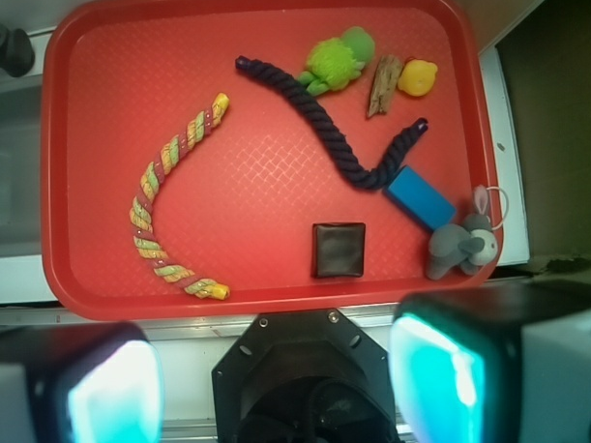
Estimate the distance from the camera to the black box located at (338, 251).
Roughly 26.6 cm
What's the as-the-crow-flies distance from the yellow ball located at (417, 77) to the blue block located at (419, 197)?
Roughly 10.7 cm
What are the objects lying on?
They are lying on a red plastic tray with raised edges.
Find out if the grey plush animal located at (459, 245) is farther than 16 cm from the camera
Reply YES or NO.
YES
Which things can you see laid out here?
Two ropes, a green toy, a piece of wood, a small yellow toy, a blue block, a gray toy animal and a dark square block
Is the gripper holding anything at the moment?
No, nothing
